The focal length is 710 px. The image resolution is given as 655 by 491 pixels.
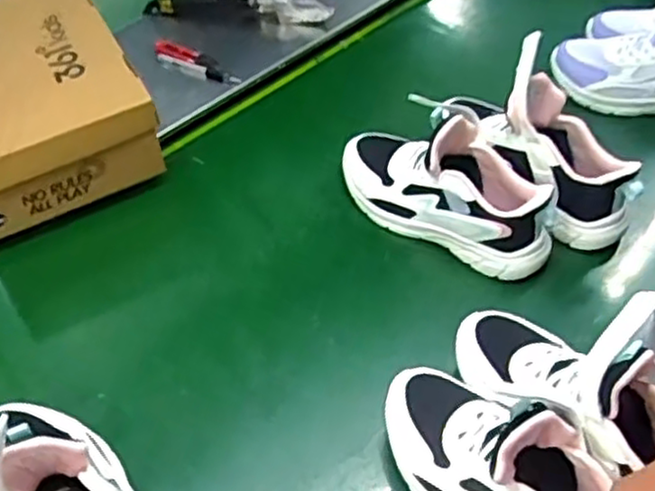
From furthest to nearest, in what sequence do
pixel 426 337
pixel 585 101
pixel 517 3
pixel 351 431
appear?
pixel 517 3 → pixel 585 101 → pixel 426 337 → pixel 351 431

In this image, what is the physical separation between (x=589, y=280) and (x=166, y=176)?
505 millimetres

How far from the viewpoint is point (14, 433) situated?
0.525 meters

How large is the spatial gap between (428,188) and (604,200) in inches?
7.33

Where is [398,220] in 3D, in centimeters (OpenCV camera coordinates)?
(8.2, -2.9, 83.2)

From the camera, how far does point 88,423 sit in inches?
27.30

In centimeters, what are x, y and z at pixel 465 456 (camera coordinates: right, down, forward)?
(11.1, 17.1, 58.1)

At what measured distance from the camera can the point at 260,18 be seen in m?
1.045

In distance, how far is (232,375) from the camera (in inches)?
27.99

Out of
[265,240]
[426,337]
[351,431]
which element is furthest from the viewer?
[265,240]

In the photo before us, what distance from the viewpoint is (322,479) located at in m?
0.655

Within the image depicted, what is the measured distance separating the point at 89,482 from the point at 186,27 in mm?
735

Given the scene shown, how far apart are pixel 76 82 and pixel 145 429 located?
0.401 meters

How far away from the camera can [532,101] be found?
787mm

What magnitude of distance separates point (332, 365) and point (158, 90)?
49.9 cm

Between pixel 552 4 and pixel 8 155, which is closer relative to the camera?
pixel 8 155

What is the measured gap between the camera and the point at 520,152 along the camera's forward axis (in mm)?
812

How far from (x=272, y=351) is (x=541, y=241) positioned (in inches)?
12.25

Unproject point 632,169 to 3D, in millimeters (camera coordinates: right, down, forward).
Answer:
(311, -78, 742)

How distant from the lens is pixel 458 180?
758mm

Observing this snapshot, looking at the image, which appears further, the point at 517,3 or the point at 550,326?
the point at 517,3

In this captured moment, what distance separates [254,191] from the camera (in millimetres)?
891
